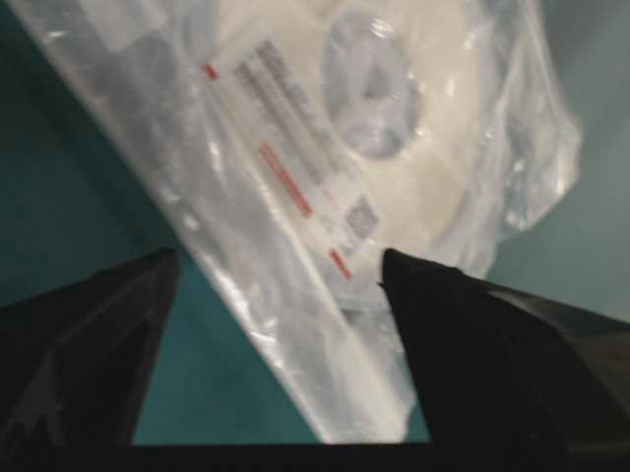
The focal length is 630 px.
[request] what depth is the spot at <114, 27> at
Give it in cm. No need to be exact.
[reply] about 18 centimeters
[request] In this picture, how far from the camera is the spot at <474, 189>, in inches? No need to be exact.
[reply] about 11 inches
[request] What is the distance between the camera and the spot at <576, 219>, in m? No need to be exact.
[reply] about 0.35 meters
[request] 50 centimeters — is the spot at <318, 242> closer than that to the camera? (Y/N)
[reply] Y
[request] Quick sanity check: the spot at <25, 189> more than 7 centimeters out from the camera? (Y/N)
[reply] Y
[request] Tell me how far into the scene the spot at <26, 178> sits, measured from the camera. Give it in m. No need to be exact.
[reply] about 0.16 meters
